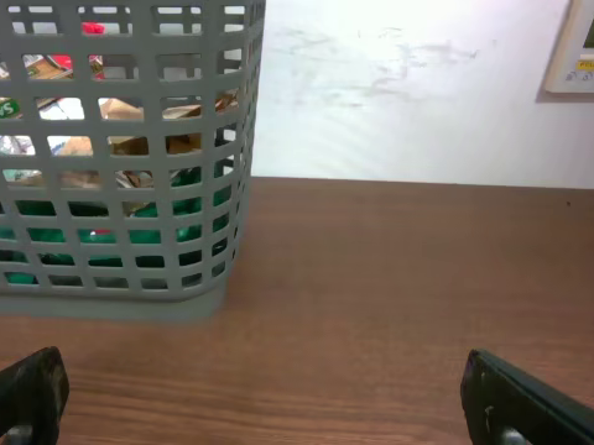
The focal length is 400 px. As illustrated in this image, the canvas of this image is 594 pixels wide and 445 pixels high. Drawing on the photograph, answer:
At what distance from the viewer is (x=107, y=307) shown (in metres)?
0.326

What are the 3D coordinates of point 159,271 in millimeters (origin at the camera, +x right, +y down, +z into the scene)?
(-103, 37, 292)

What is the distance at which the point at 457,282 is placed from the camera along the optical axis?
1.353 feet

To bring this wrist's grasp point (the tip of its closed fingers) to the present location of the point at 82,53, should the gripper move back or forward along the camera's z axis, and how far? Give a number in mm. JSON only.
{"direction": "forward", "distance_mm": 104}

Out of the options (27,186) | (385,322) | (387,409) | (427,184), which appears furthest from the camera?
(427,184)

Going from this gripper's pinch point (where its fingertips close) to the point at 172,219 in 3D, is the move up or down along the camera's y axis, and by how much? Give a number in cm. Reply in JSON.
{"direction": "up", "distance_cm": 3.7}

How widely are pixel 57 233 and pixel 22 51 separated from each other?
13.0 cm

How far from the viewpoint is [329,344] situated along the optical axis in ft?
1.081

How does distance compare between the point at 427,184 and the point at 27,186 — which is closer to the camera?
the point at 27,186

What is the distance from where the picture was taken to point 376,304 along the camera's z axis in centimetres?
37.5

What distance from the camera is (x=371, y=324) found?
0.352m

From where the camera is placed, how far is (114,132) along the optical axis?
0.729 feet

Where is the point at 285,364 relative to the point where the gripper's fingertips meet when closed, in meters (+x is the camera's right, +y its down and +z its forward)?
(-0.002, 0.074, 0.214)

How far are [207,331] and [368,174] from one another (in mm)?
383

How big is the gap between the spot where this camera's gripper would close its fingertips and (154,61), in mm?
176

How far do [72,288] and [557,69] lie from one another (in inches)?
24.27

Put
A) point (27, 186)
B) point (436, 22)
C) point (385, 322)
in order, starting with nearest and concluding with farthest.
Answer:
point (27, 186) < point (385, 322) < point (436, 22)

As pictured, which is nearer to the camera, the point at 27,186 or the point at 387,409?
the point at 27,186

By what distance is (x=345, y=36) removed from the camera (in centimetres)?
52.0

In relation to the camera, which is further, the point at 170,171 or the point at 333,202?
the point at 333,202

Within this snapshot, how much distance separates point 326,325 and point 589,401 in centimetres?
19.2

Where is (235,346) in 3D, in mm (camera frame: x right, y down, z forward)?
(-50, 100, 319)

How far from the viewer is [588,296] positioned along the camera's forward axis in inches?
15.95

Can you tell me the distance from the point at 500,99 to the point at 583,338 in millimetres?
340

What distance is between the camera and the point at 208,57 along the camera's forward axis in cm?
21.4

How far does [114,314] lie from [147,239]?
9.6 cm

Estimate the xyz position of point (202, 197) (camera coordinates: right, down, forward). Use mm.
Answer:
(-63, -17, 264)
